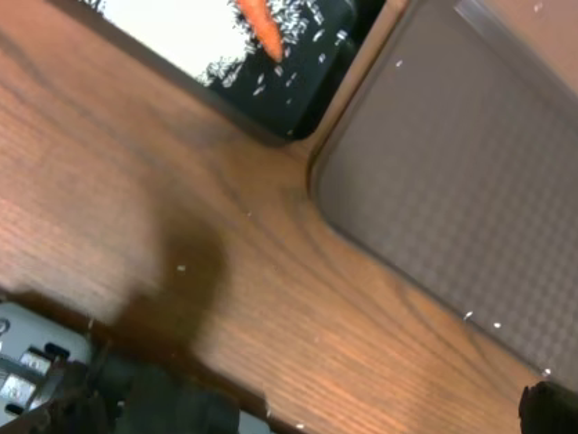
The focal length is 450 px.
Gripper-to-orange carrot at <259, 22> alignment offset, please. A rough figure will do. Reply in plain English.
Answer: 0.04 m left and 0.08 m up should do it.
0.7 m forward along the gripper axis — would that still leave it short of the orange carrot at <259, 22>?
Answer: No
